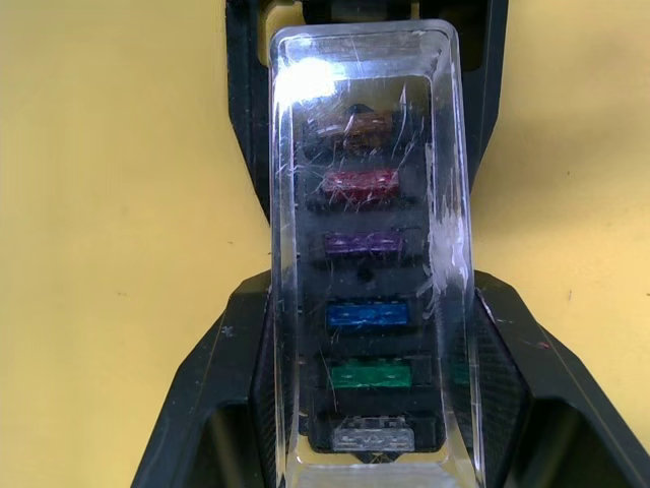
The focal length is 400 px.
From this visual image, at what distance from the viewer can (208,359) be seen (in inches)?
2.56

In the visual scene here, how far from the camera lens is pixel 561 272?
0.12 meters

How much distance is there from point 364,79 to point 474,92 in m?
0.03

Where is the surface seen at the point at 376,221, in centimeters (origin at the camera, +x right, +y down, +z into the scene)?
(1.0, -0.4, 8.5)

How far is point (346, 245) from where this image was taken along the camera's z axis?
0.278 feet

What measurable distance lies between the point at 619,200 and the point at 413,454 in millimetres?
98

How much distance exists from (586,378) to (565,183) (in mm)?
79

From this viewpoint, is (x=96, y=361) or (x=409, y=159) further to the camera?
(x=96, y=361)

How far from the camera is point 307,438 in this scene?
0.278 ft

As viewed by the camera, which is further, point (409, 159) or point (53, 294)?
point (53, 294)

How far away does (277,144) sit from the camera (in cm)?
8.7

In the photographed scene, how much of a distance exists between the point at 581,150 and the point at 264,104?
9.6 cm

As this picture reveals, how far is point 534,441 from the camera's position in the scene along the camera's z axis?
0.200 feet

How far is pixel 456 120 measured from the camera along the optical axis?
84 mm

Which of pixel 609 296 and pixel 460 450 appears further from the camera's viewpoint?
pixel 609 296

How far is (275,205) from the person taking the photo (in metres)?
0.09

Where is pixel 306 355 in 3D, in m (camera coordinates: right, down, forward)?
(-0.004, 0.024, 0.084)

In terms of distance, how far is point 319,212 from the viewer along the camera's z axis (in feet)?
0.28

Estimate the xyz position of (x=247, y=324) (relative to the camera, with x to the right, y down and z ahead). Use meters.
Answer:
(-0.014, 0.014, 0.070)

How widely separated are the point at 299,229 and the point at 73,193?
0.326 ft

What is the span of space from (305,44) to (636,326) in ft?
0.39
